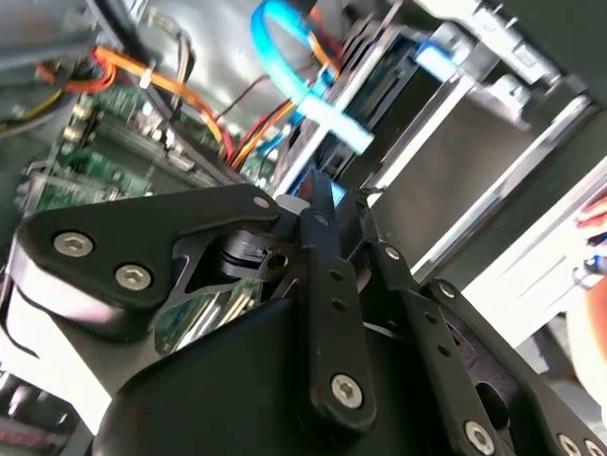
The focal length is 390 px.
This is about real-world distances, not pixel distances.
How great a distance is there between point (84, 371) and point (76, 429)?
30.6 centimetres

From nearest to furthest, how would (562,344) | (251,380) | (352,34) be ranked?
(251,380)
(352,34)
(562,344)

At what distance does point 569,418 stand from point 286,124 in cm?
21.8

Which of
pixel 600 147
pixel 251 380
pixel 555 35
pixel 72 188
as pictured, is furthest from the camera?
pixel 72 188

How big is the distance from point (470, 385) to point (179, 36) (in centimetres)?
26.3

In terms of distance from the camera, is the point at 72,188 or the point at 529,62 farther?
the point at 72,188

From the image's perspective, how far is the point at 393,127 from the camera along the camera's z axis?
180mm

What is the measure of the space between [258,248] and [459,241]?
0.120 m

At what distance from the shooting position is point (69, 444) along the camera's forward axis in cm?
29.6

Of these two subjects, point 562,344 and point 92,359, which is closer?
point 92,359

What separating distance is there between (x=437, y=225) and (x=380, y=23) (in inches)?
4.72

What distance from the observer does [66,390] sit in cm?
7.3

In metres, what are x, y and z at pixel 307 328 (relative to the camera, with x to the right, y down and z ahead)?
(0.001, 0.019, 0.074)

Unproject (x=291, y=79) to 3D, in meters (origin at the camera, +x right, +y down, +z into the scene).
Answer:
(-0.005, -0.060, 0.157)

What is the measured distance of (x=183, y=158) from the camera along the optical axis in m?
0.310

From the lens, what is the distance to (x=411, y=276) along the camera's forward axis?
116 millimetres

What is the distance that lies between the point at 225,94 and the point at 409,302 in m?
0.274

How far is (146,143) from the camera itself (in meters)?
0.313

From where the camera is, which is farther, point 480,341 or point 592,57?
point 592,57

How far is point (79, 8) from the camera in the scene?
234 mm

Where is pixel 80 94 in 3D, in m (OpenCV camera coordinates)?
(-0.167, -0.100, 0.288)

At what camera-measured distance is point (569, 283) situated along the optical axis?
415 mm

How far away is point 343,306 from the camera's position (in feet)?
0.271
